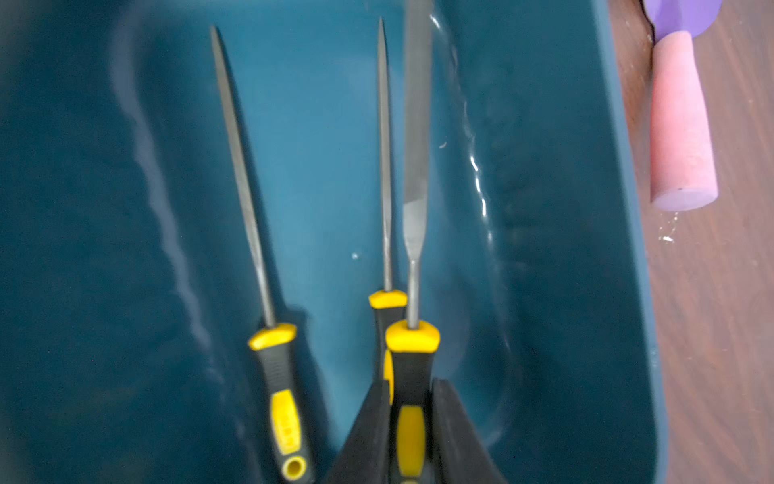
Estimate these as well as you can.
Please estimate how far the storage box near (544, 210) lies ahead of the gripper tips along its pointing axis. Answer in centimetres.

4.3 centimetres in the pointing direction.

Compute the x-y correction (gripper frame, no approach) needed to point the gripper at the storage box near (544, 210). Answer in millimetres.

Move 56 millimetres to the right and 49 millimetres up.

